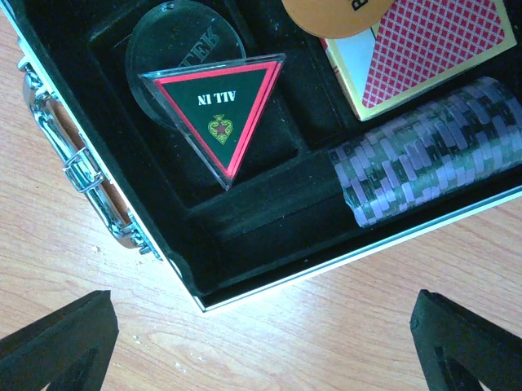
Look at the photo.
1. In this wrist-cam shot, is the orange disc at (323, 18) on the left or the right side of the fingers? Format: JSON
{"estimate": "right"}
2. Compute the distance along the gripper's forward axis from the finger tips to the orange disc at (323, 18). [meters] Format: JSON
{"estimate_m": 0.08}
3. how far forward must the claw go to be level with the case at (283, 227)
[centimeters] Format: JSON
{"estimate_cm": 8}
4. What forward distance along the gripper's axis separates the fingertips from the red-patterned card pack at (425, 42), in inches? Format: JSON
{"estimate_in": 3}
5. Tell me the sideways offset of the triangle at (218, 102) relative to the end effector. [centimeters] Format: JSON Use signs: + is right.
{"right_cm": -2}
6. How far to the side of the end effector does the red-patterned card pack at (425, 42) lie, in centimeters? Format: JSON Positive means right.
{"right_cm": 6}
